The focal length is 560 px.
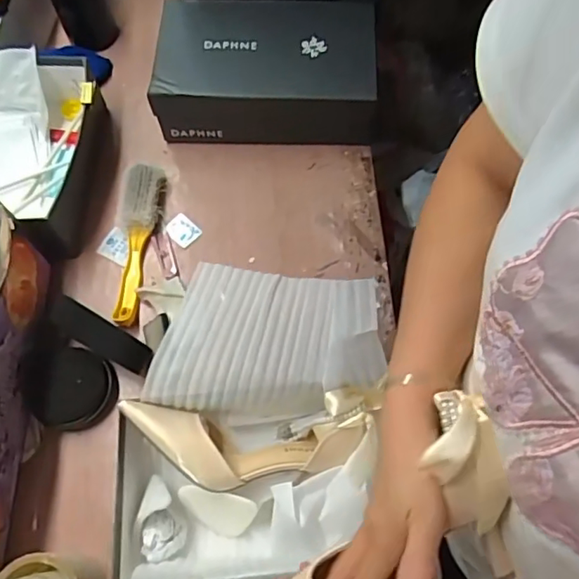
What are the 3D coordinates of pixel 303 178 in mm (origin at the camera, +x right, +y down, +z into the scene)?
(19, -154, 785)

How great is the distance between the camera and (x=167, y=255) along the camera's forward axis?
2.454 ft

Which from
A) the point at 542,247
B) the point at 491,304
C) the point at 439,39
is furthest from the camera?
the point at 439,39

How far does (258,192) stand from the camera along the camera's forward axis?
77.0 cm

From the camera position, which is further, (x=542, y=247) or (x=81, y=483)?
(x=81, y=483)

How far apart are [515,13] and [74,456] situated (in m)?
0.604

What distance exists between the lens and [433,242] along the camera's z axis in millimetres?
398

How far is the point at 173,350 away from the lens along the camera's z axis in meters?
0.592

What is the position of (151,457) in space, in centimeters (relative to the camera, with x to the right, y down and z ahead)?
(-15.1, 18.3, 61.8)

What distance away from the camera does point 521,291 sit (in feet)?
0.945

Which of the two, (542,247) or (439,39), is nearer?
(542,247)

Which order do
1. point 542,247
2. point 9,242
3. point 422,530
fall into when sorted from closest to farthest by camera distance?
point 542,247
point 422,530
point 9,242

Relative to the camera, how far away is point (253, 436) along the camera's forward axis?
62.2 centimetres

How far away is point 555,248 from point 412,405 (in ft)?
0.538

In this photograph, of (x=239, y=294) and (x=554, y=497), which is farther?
(x=239, y=294)

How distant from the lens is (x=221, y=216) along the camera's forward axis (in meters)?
0.761

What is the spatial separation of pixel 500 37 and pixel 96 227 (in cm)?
58.8

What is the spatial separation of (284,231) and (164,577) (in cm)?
43.0

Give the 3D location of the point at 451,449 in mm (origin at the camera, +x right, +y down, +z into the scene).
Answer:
(101, 100, 353)

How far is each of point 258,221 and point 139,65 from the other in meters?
0.338

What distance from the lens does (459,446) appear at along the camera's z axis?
353 mm

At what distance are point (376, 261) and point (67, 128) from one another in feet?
1.593

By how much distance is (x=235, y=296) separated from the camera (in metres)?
0.613
